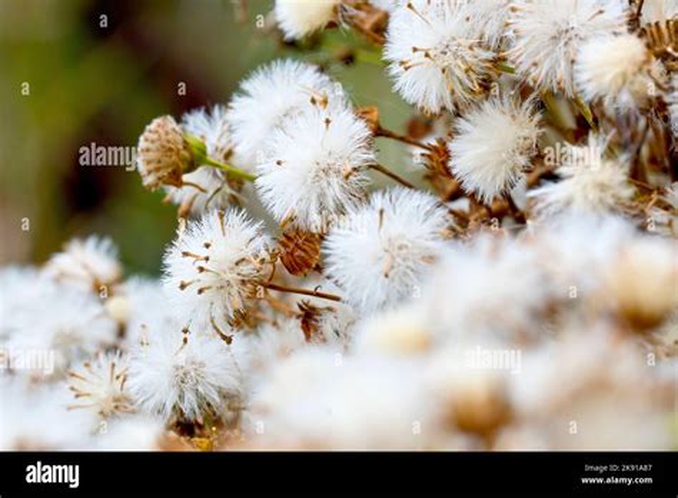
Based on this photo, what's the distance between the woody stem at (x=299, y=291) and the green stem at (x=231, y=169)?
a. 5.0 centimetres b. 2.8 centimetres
b
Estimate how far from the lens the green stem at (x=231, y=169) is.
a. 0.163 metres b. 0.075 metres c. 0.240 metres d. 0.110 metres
c
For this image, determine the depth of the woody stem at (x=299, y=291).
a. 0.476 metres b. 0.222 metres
b
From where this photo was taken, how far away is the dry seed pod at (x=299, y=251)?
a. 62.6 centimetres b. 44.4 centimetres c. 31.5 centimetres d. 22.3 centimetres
d
